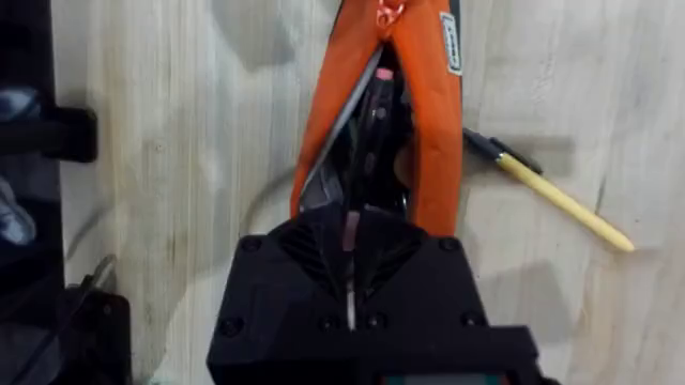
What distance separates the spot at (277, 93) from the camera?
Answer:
30.9 cm or so.
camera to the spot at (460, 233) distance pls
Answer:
30.0 cm from the camera.
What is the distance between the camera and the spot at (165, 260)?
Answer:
Estimated at 35.0 cm.
